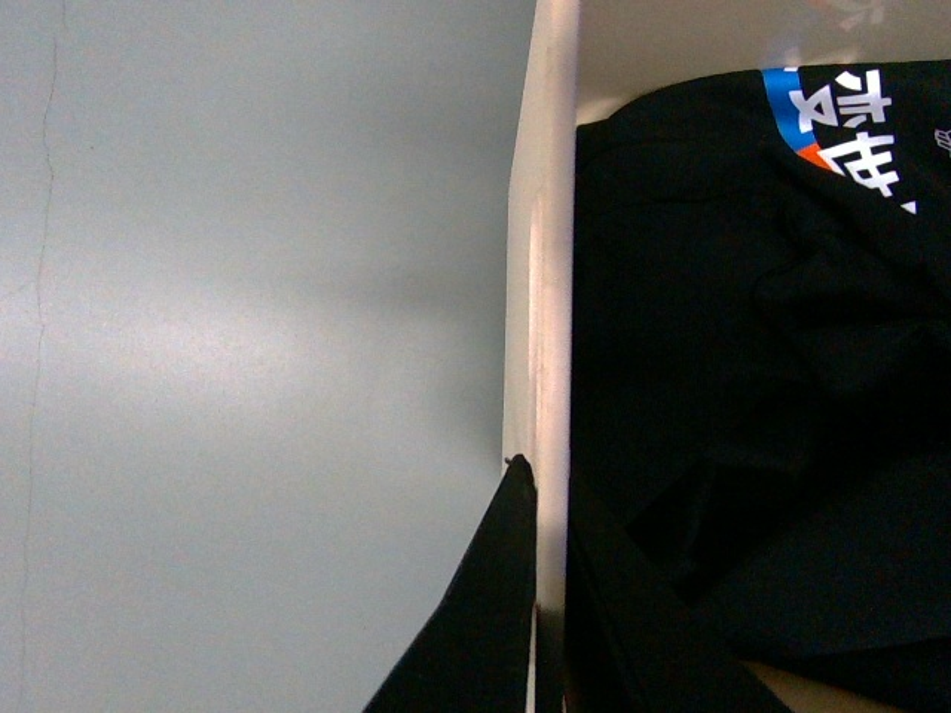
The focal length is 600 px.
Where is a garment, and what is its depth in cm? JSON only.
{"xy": [761, 382], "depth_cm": 23.7}
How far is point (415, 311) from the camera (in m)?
0.287
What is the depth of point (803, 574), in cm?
20.1
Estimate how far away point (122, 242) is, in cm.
28.3
